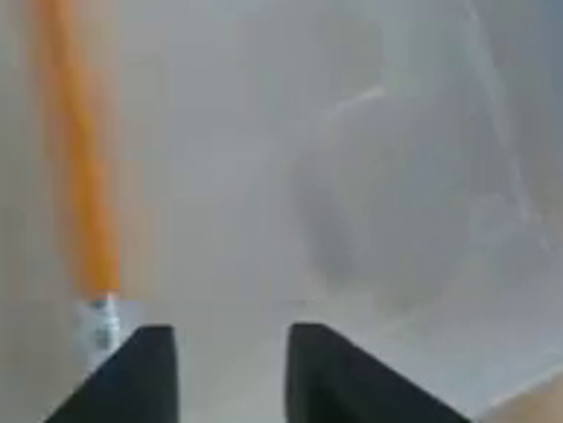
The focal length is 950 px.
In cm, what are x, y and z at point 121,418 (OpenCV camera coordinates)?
(-1.4, 1.7, 7.9)

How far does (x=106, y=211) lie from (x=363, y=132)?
51mm

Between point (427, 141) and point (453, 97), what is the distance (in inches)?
0.43

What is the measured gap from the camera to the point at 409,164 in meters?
0.18

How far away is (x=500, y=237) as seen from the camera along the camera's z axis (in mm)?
188

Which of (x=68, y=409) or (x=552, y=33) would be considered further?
(x=552, y=33)

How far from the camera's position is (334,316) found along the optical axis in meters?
0.17

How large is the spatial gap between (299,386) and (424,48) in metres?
0.10

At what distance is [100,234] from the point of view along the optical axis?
0.497ft

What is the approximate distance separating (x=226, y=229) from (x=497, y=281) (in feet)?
0.19

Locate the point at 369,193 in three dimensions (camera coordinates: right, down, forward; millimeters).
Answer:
(15, -3, 176)

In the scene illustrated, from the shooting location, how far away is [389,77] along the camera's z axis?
18.0 centimetres

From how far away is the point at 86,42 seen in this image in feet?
0.50

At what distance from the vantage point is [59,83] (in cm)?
15.1

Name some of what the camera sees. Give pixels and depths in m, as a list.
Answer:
- orange pencil [48, 13]: 0.151 m

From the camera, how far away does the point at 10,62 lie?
0.483 feet
